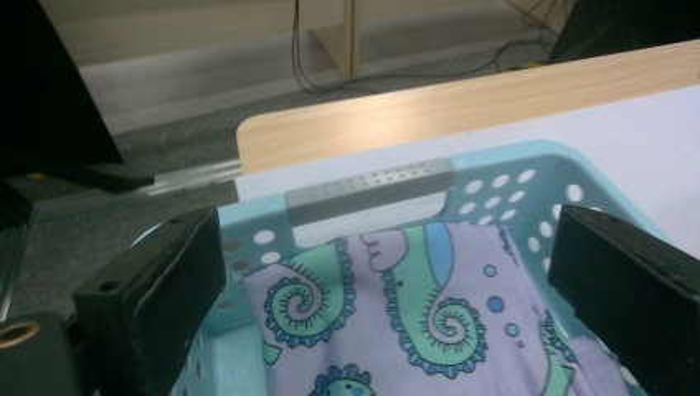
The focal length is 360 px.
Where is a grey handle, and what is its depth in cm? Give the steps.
Pixel: (345, 195)
Endpoints: (287, 209), (452, 170)
Apparent size = √((452 − 287)² + (209 − 170)²) = 170 px
Physical size ≈ 7.9 cm
Distance = focal length × physical size / apparent size = 360 × 7.9 / 170 = 16.7 cm
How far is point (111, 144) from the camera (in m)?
0.972
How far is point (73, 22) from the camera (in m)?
1.004
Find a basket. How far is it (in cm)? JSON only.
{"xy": [506, 185], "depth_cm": 18.6}
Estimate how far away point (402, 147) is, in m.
0.297
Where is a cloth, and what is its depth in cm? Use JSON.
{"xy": [402, 312], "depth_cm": 17.4}
